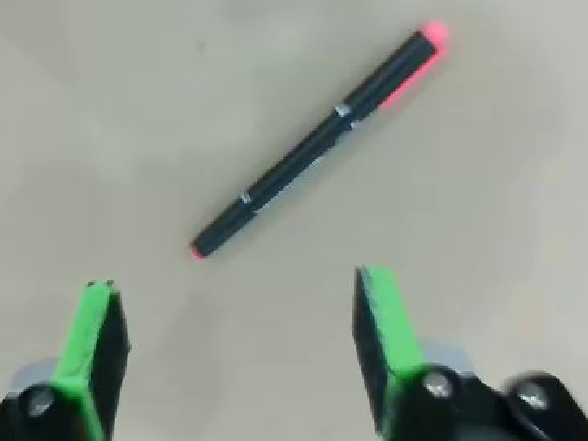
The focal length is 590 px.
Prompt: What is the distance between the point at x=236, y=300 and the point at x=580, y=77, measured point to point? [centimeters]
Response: Approximately 17.5 cm.

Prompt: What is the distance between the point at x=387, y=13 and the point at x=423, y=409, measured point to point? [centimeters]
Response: Approximately 15.8 cm.

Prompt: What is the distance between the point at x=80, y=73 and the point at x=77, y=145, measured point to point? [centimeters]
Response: Approximately 3.0 cm.

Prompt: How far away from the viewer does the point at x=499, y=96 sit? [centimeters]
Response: Approximately 22.3 cm.

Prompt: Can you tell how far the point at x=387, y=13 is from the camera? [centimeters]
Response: Approximately 21.1 cm.

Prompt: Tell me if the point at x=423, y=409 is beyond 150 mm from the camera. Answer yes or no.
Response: No.

